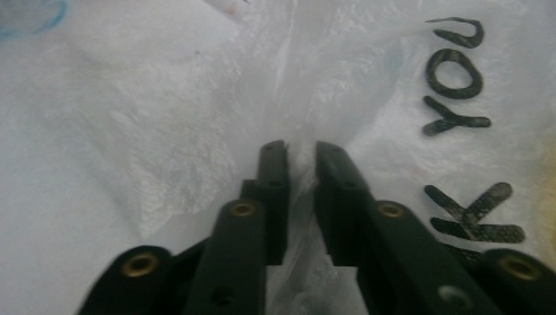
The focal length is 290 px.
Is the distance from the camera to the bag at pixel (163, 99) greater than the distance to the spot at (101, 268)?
Yes
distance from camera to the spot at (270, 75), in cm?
I'd estimate 12.8 centimetres.
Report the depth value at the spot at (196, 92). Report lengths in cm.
About 13.3 centimetres from the camera.
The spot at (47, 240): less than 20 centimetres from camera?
Yes
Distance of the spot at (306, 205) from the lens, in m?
Approximately 0.093 metres.
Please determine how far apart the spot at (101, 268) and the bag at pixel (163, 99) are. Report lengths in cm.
roughly 7.4 centimetres
